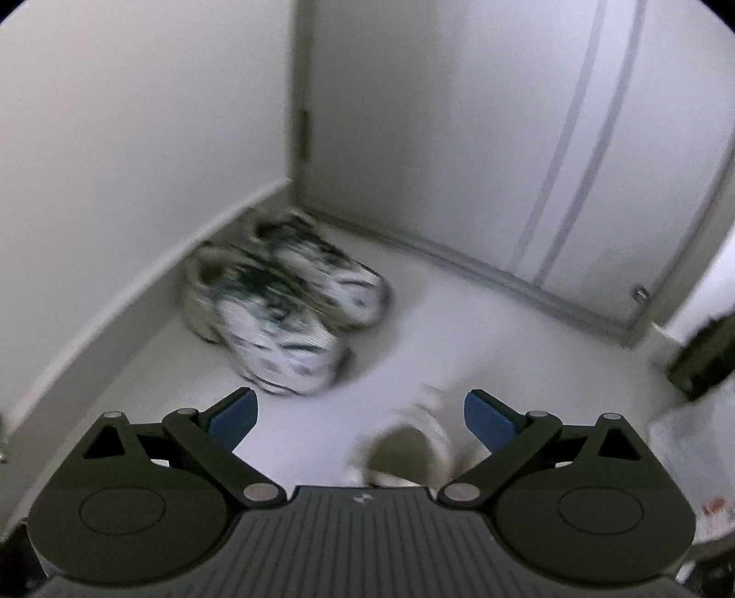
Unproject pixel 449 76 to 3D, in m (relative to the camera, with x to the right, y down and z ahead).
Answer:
(0.114, -0.335, 0.392)

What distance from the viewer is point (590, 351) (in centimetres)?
46.3

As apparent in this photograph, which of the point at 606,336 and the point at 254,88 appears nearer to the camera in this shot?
the point at 254,88

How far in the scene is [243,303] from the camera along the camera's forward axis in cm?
37.1

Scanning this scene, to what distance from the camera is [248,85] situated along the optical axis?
386 millimetres

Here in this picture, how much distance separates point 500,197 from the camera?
48.4 centimetres

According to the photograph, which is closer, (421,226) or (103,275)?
(103,275)

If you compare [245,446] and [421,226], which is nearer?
[245,446]

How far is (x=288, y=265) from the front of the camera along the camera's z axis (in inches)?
17.11

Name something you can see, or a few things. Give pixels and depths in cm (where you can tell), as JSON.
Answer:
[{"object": "blurred pale shoe", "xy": [404, 453]}, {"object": "sneakers", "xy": [285, 313], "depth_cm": 38.0}]

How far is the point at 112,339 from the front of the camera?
33.1cm

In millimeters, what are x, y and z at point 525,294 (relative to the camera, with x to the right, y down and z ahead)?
(264, -33, 534)

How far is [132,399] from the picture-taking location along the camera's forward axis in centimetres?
33.4

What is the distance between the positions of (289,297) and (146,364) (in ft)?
0.688

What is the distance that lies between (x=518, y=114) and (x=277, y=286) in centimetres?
40.2

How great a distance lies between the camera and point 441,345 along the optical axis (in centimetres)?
44.5

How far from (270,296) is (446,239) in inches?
12.94

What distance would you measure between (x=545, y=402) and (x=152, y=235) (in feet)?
1.782
